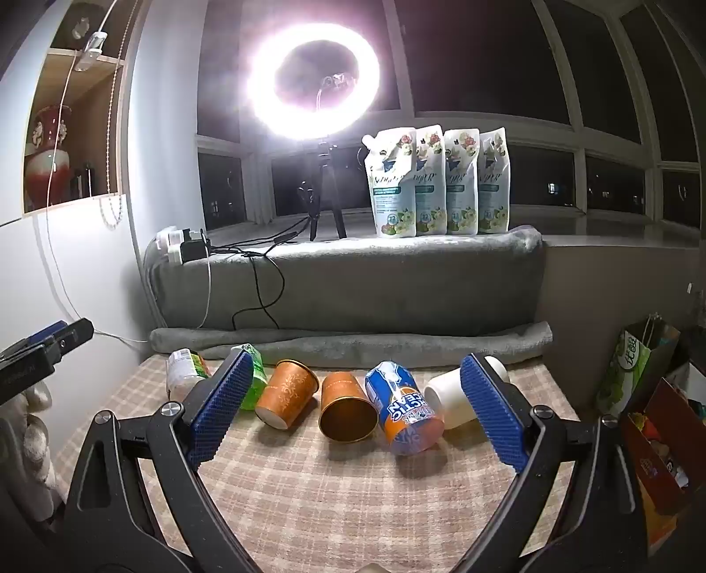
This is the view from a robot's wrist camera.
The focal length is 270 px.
What's the depth to point (450, 245) (inches)?
Answer: roughly 16.3 in
Which sits closer to the camera, point (445, 156) or point (304, 170), in this frame?
Answer: point (445, 156)
Can you tell how far point (416, 250) is from the camera (inches)?
Answer: roughly 16.5 in
What depth does the camera see point (387, 276) at (inches)?
Answer: roughly 17.1 in
How far does the camera sit from point (322, 432) (inches)?
Answer: roughly 11.2 in
How far would I have to move to get from point (304, 170) to point (387, 276) in a straight line (inches)?
Answer: roughly 36.8 in
how far away is point (335, 358) from the camera in this shot
Report lengths in inches.
Answer: roughly 17.4 in
how far between point (335, 358) and point (322, 432)
Report lengths in inches.
Answer: roughly 6.5 in
